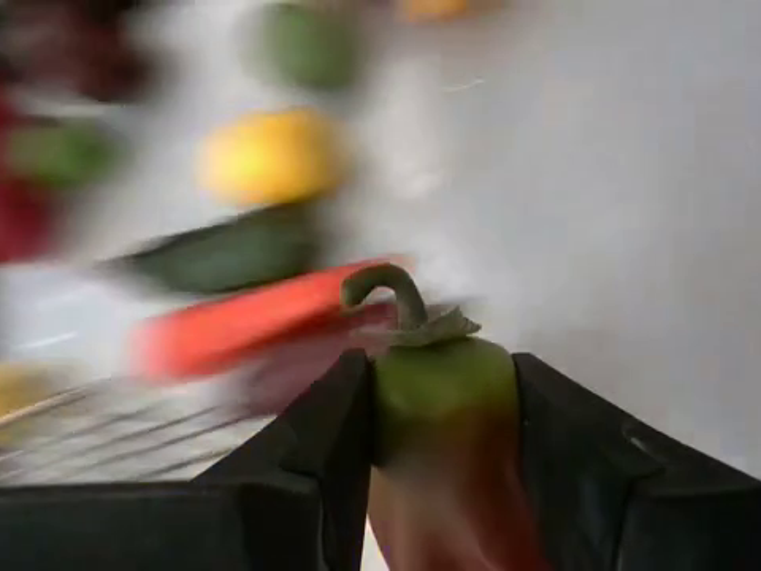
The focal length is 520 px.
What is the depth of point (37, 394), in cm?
33.8
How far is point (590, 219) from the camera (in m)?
0.244
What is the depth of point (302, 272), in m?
0.271
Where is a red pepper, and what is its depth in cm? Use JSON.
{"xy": [436, 436], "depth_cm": 9.1}
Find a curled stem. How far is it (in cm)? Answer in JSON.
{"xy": [408, 295], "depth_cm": 13.1}
